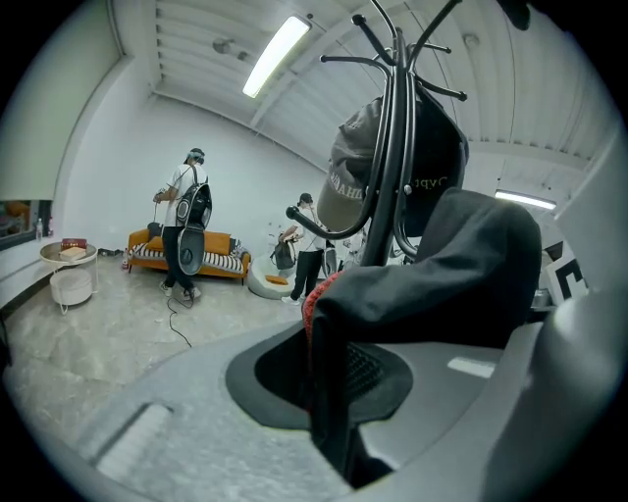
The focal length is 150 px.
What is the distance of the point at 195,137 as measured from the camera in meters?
1.695

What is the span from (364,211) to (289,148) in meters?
3.263

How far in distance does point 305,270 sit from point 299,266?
0.107 m

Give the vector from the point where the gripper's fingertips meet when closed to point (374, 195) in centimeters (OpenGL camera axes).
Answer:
(6.9, 12.1, -6.3)

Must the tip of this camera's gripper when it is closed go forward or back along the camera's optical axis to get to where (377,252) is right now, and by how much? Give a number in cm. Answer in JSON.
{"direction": "forward", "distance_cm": 5.5}

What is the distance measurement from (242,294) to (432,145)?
2.311 metres

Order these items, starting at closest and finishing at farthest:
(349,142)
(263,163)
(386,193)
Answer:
(386,193), (349,142), (263,163)

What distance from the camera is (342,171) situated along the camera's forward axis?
0.681ft

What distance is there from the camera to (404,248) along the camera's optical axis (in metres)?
0.131

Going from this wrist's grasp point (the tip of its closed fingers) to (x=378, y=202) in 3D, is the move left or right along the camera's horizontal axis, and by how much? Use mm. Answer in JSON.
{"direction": "right", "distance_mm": 70}

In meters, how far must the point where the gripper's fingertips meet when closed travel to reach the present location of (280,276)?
2.464

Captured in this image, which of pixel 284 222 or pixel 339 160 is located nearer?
pixel 339 160

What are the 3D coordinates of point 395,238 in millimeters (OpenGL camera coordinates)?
(86, 11, -142)

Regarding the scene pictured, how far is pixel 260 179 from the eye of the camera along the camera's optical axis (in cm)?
255.4

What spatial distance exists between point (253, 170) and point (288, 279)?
2.121 metres

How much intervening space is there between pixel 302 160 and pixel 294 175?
16.90 inches

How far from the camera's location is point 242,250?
2.283m

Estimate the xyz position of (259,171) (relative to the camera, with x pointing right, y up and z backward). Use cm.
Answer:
(-100.9, 147.8, -251.3)

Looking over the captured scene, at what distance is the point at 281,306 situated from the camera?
2.001 m

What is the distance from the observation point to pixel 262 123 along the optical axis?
7.100 ft

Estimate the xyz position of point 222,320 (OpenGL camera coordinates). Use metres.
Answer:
(-0.929, -0.727, -1.291)

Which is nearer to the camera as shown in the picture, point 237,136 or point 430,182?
point 430,182

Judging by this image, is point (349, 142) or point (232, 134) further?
point (232, 134)

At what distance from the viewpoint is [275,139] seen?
96.53 inches

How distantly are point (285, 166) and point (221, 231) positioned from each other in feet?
5.924

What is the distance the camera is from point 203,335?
99.1 centimetres

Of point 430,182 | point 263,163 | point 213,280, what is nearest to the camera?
point 430,182
